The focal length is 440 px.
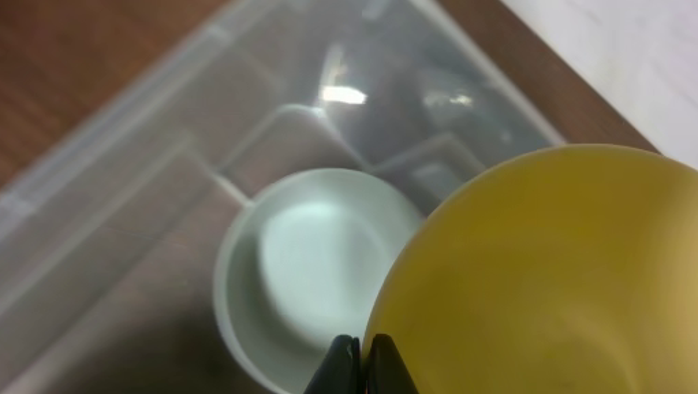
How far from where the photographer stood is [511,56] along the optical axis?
355 millimetres

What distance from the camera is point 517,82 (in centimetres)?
35.2

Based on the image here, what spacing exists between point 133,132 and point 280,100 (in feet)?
0.488

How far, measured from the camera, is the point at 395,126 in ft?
0.793

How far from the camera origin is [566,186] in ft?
0.397

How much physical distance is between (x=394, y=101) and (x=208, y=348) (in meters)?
0.174

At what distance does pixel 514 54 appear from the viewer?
1.166ft

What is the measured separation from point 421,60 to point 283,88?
10.7cm

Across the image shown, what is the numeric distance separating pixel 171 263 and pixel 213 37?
0.153m

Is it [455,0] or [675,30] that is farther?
[455,0]

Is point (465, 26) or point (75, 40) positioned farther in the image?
point (465, 26)

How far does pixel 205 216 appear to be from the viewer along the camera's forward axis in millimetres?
268

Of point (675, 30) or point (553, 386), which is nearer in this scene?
point (553, 386)

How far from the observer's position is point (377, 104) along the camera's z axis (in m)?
0.240

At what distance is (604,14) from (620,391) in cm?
28.7

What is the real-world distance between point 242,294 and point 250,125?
0.106m

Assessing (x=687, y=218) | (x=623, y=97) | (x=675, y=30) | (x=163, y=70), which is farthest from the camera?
(x=623, y=97)

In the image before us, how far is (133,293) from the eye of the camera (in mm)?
250

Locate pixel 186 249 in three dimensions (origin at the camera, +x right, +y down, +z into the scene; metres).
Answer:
(-0.096, 0.031, 0.262)

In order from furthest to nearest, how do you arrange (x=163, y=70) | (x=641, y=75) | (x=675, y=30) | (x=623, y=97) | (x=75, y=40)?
(x=623, y=97), (x=641, y=75), (x=675, y=30), (x=75, y=40), (x=163, y=70)

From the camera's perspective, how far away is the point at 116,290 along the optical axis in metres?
0.248

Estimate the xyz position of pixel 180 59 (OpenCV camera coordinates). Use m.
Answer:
(-0.055, -0.045, 0.147)

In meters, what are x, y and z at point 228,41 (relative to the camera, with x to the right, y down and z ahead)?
(-0.042, -0.054, 0.155)
